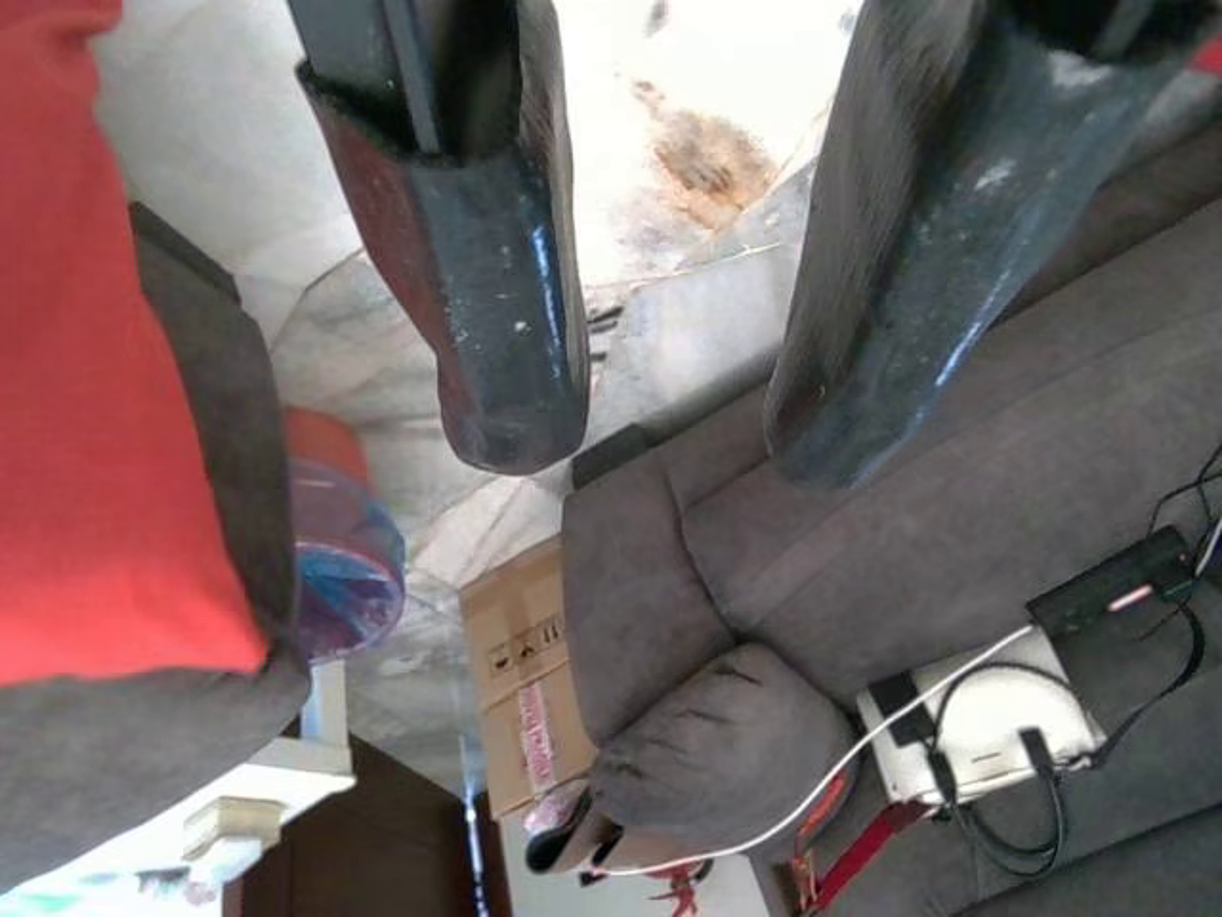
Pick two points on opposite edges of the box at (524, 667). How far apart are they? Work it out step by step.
Real size ≈ 39.7 cm
Endpoints: (507, 564), (545, 792)
Apparent size = sqrt((545 - 507)^2 + (792 - 564)^2) = 231 px
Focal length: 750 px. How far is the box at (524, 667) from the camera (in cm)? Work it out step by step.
Depth = focal length * real size / apparent size = 750 * 39.7 / 231 = 128.9 cm
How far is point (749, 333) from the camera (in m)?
1.12
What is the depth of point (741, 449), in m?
1.04
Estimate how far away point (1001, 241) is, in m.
0.06
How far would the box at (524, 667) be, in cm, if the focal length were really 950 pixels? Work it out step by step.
Depth = focal length * real size / apparent size = 950 * 39.7 / 231 = 163.3 cm
